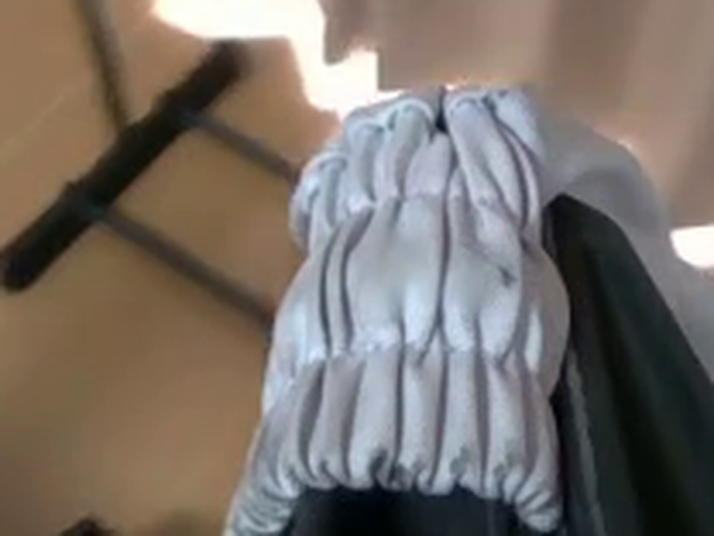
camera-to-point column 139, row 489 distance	3.3 ft.
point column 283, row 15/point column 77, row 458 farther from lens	Point column 283, row 15.
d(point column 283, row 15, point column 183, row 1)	0.4 ft.
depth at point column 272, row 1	3.9 ft.
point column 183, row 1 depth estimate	4.1 ft.
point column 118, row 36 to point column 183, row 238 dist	0.9 ft.
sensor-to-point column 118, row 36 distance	4.1 ft.
